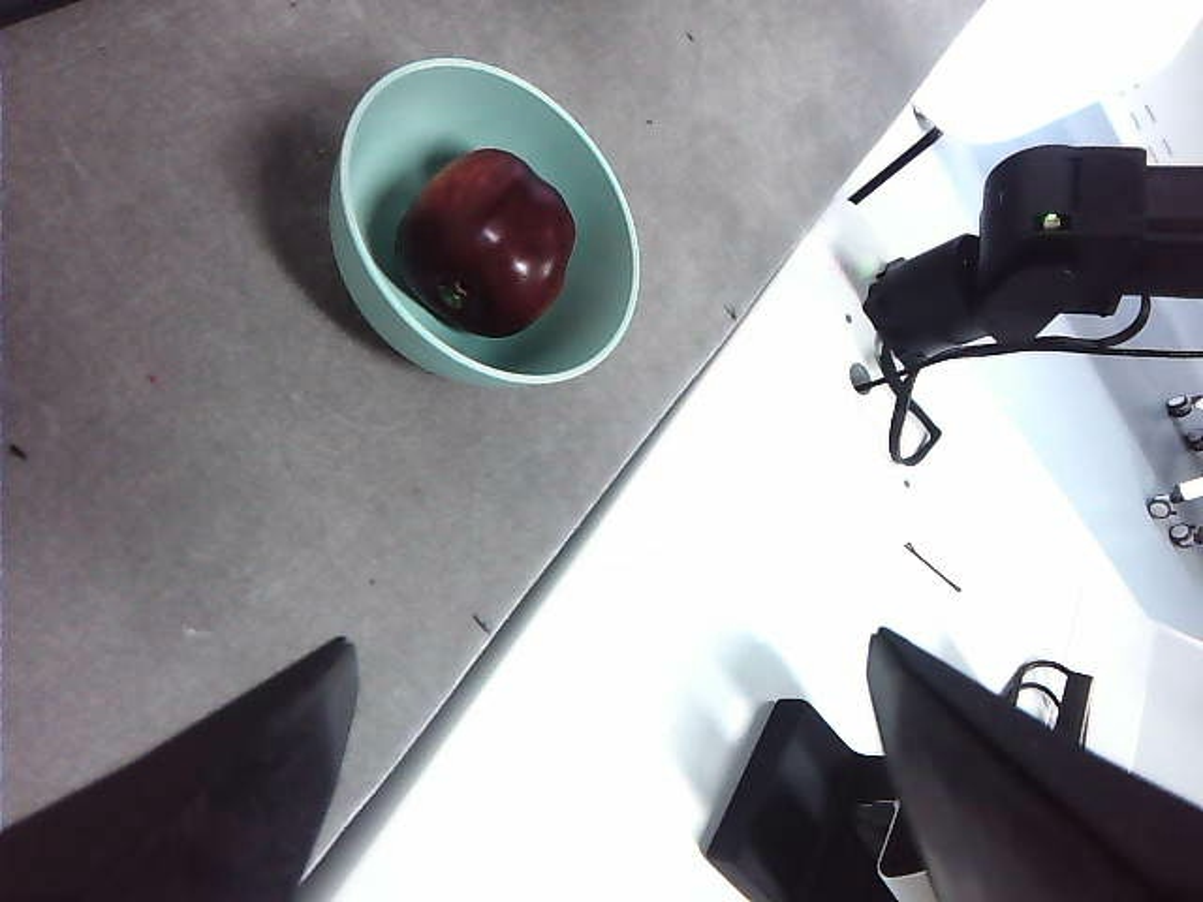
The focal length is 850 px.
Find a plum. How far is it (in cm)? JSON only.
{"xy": [491, 243], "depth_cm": 30.6}
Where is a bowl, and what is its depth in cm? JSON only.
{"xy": [606, 264], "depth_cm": 34.8}
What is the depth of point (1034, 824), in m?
0.08
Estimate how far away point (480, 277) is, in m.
0.31
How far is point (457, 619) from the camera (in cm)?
32.0
